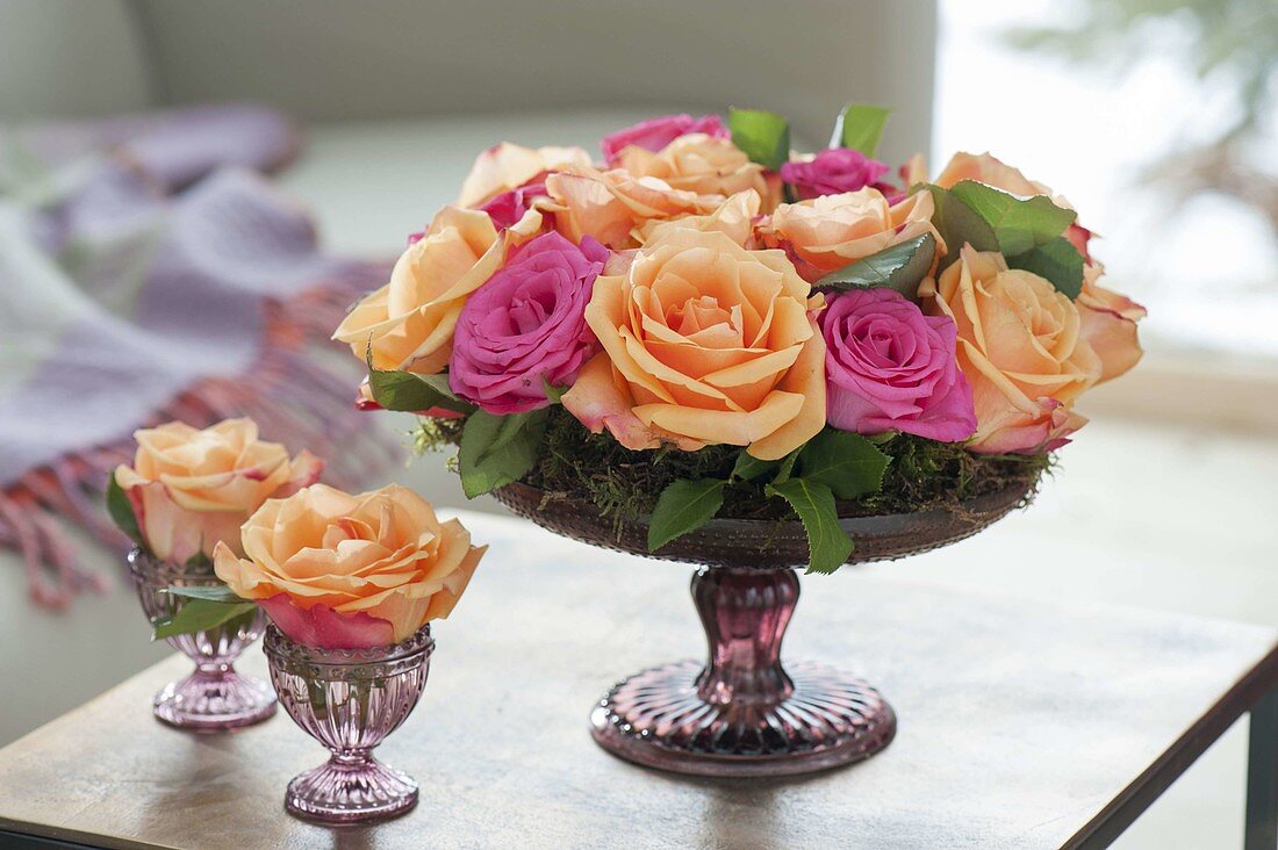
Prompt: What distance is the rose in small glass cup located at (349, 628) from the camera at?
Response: The rose in small glass cup located at (349, 628) sits about 39.1 inches away.

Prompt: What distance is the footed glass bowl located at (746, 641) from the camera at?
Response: The footed glass bowl located at (746, 641) sits about 44.2 inches away.

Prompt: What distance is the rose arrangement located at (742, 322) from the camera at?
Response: The rose arrangement located at (742, 322) sits about 38.4 inches away.

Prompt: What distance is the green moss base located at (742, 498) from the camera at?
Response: The green moss base located at (742, 498) sits about 40.3 inches away.

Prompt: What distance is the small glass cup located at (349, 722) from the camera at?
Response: The small glass cup located at (349, 722) sits about 40.1 inches away.

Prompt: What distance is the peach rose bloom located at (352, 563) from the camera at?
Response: The peach rose bloom located at (352, 563) sits about 39.0 inches away.

